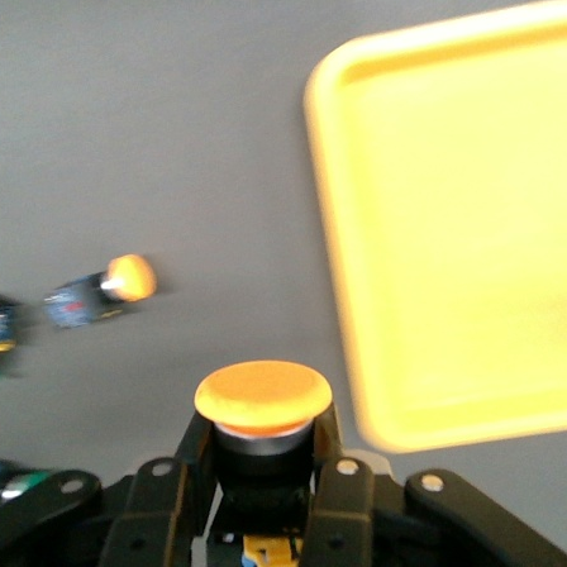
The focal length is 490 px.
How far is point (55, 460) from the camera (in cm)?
47.4
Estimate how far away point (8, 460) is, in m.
0.48
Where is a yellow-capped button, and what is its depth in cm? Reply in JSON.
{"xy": [262, 401], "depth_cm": 13.3}
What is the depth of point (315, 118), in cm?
35.2
